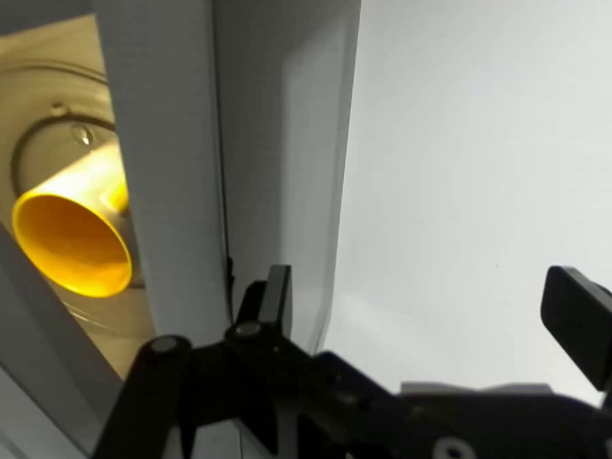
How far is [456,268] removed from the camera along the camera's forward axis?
418 mm

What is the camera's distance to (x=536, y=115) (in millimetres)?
328

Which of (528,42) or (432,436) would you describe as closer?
(432,436)

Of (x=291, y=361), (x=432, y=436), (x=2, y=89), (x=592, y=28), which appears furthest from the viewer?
(x=2, y=89)

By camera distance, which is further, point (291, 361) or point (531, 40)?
point (531, 40)

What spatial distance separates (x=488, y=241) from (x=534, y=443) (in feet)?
1.119

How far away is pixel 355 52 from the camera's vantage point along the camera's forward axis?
0.334 metres

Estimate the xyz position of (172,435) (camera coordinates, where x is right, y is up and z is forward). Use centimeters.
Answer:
(-2.4, -3.7, 8.5)

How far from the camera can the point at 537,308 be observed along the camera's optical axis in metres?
0.420

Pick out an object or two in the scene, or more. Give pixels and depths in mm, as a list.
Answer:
- yellow cup [73,223]: 328 mm

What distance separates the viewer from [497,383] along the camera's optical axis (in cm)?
48.4

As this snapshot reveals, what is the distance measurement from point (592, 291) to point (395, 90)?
0.803 feet

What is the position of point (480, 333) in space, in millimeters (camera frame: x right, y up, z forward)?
(172, -103, 452)

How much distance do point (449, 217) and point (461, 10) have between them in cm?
16.3

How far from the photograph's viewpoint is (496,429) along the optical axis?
80mm

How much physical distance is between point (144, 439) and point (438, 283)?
0.382m

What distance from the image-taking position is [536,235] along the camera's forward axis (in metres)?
0.380

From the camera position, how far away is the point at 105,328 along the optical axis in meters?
0.502
